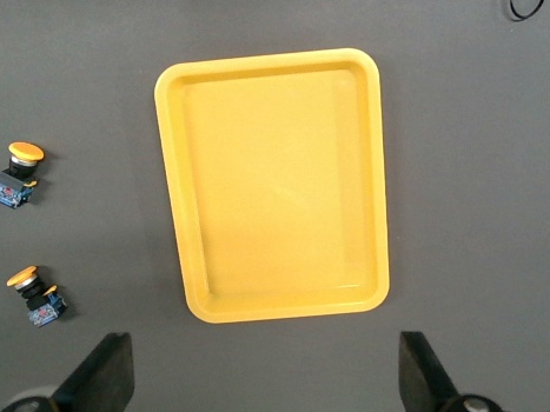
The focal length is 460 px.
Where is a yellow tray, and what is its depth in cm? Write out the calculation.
Position in the image: (272, 139)
Edge pixels: (264, 56), (286, 317)
Size in the image = √((286 − 264)² + (317 − 56)²) = 262 px
Real size ≈ 33.1 cm
Depth = focal length × real size ÷ size in the image = 460 × 33.1 ÷ 262 = 58.1 cm
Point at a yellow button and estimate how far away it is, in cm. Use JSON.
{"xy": [26, 151], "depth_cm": 56.4}
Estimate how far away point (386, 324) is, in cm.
63.2
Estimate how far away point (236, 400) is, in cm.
66.3
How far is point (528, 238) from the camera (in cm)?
60.1
